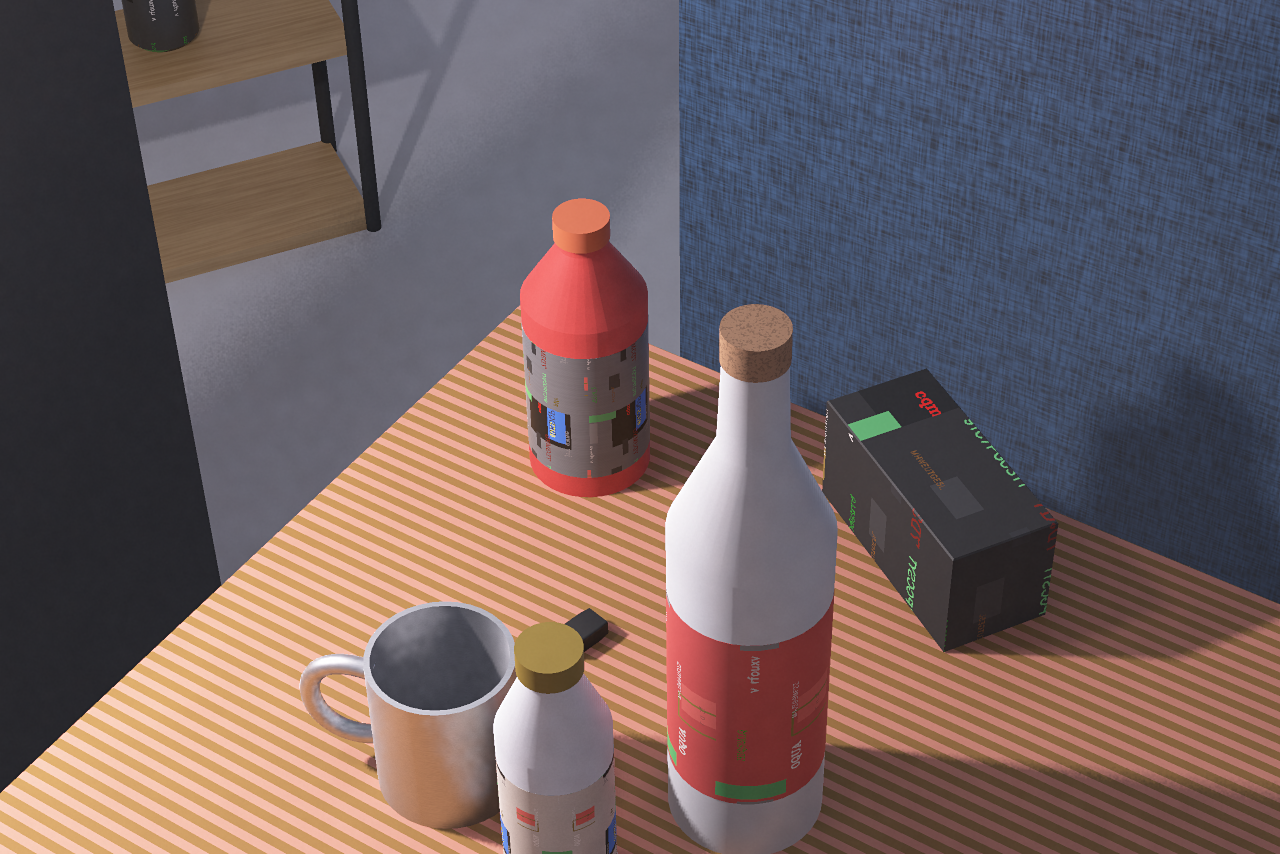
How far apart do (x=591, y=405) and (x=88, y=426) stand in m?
0.541

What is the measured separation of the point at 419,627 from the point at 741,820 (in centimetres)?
18.2

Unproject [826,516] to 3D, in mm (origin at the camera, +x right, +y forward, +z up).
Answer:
(81, 1070, -39)

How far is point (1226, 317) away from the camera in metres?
1.448

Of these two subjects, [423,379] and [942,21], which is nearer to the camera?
[942,21]

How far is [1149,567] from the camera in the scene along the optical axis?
51.91 inches

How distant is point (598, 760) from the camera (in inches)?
42.53

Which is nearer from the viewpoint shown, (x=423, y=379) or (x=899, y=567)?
(x=899, y=567)

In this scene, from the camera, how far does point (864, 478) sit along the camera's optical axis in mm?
1302

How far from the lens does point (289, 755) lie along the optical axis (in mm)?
1230

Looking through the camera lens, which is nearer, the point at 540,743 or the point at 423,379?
the point at 540,743

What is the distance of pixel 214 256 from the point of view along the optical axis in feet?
8.623

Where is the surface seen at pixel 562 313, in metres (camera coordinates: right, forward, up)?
(-0.041, 1.284, 0.059)

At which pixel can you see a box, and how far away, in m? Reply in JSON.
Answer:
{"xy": [938, 509], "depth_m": 1.255}

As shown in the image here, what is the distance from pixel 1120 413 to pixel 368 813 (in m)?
0.585

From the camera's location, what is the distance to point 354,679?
4.157ft

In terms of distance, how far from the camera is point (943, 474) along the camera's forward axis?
1.274 meters

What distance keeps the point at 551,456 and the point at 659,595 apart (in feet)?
0.342
